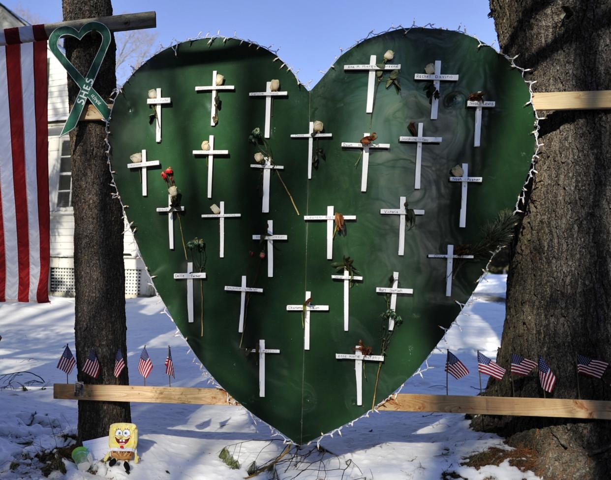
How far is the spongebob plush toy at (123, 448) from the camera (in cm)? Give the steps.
Edge pixels: (127, 422), (127, 473)
Physical span ≈ 31.2 cm
Span in the image = 473 − 422 = 51 px
Focal length ≈ 520 px
Depth = focal length × physical span / span in the image = 520 × 31.2 / 51 = 318.1 cm
